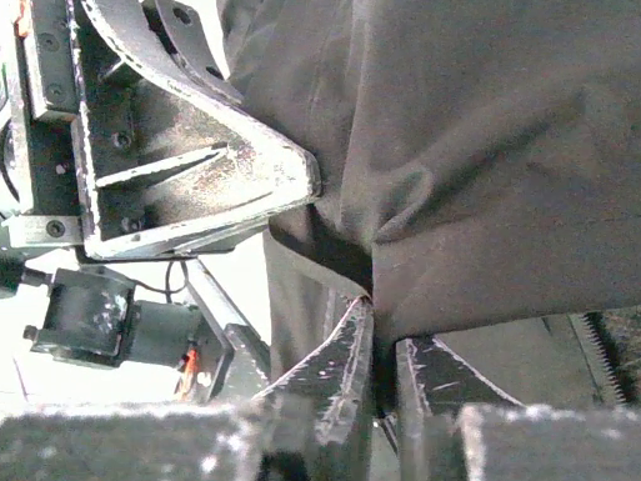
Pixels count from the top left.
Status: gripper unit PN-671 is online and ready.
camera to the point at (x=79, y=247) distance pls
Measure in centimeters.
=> 19.3
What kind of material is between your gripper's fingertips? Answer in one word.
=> Fabric
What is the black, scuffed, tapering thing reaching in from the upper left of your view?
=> Part of another robot arm's gripper
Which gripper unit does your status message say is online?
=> The status message says gripper unit PN-671 is online.
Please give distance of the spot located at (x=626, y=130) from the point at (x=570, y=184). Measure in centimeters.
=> 2.3
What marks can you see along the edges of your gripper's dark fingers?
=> The edges have whitish scuffs where the dark finish looks worn.
